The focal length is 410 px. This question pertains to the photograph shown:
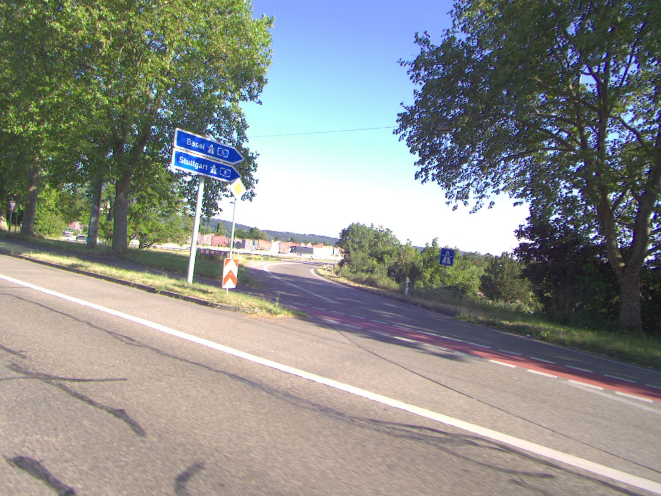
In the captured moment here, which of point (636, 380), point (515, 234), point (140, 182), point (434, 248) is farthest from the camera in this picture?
point (434, 248)

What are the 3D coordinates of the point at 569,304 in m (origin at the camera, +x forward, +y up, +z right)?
(18.47, -2.49, 10.97)

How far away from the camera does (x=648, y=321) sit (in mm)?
17015

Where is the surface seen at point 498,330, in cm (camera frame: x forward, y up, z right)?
(1442, -284, 601)

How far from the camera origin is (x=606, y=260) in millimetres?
19245

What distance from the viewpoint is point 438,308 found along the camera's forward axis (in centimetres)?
1846

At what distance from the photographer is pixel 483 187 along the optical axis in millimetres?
21042

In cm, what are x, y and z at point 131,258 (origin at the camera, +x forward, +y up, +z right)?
(2024, -50, -983)

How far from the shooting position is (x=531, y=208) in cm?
1449

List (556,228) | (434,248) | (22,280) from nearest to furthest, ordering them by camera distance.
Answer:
1. (22,280)
2. (556,228)
3. (434,248)

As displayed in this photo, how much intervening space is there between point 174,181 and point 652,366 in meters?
22.1

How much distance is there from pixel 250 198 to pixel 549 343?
69.9 ft

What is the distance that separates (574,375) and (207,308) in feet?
26.1

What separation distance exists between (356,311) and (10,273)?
9958 millimetres

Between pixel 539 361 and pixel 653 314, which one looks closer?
pixel 539 361

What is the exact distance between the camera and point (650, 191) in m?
13.4

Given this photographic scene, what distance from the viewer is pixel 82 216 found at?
80.8 meters

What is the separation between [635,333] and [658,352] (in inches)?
156

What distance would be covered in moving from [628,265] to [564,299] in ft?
11.2

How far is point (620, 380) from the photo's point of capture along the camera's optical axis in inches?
311

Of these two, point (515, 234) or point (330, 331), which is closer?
point (330, 331)

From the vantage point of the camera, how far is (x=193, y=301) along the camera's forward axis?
1026cm
